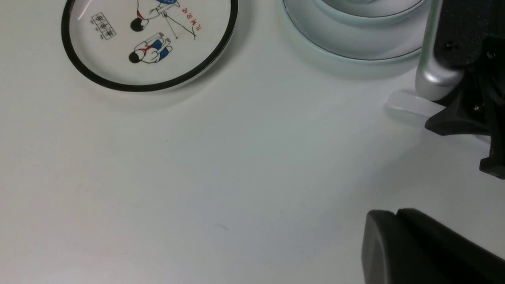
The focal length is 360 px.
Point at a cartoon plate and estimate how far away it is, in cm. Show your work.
Pixel: (143, 44)
Opposite edges: (64, 45), (226, 45)
Size in pixels = 226 − 64 = 162 px
True size ≈ 16.8 cm
Depth = focal length × true size / size in pixels = 360 × 16.8 / 162 = 37.3 cm
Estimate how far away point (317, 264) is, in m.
0.308
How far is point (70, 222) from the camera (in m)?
0.335
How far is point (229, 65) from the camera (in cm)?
37.7
